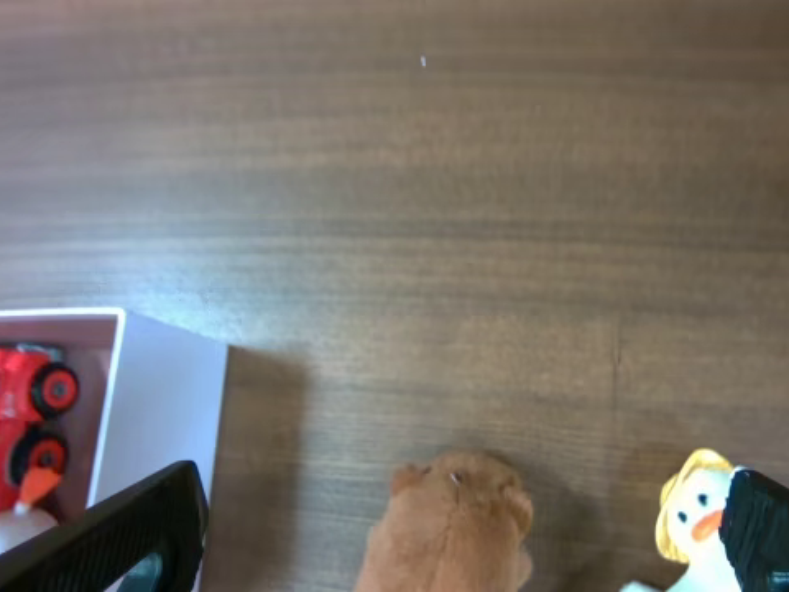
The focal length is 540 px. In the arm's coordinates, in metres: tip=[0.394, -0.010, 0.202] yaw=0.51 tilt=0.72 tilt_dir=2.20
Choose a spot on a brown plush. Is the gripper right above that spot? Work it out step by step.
Brown plush: pixel (447, 535)
Where the gripper would land: (509, 465)
Error right in the image ~ -0.025 m
Error up in the image ~ -0.028 m
Image right, in the arm's axes = (cos(yaw), sin(yaw)) = (cos(0.51), sin(0.51)) = (0.873, 0.488)
Image up, in the arm's axes = (-sin(yaw), cos(yaw)) = (-0.488, 0.873)
Move = error right * image right + error up * image up = -0.025 * (0.873, 0.488) + (-0.028) * (-0.488, 0.873) = (-0.008, -0.037) m
Target = tip + move = (0.394, -0.010) + (-0.008, -0.037) = (0.386, -0.047) m
Distance to move = sqrt((-0.008)**2 + (-0.037)**2) = 0.038 m
Lined up (within 0.02 m)? 0.038 >= 0.02, so no
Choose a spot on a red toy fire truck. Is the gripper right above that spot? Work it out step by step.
Red toy fire truck: pixel (15, 387)
Where the gripper would land: (509, 465)
Error right in the image ~ -0.287 m
Error up in the image ~ 0.039 m
Image right, in the arm's axes = (cos(yaw), sin(yaw)) = (cos(0.51), sin(0.51)) = (0.873, 0.488)
Image up, in the arm's axes = (-sin(yaw), cos(yaw)) = (-0.488, 0.873)
Move = error right * image right + error up * image up = -0.287 * (0.873, 0.488) + 0.039 * (-0.488, 0.873) = (-0.270, -0.106) m
Target = tip + move = (0.394, -0.010) + (-0.270, -0.106) = (0.124, -0.116) m
Distance to move = sqrt((-0.270)**2 + (-0.106)**2) = 0.290 m
Lined up (within 0.02 m)? 0.290 >= 0.02, so no
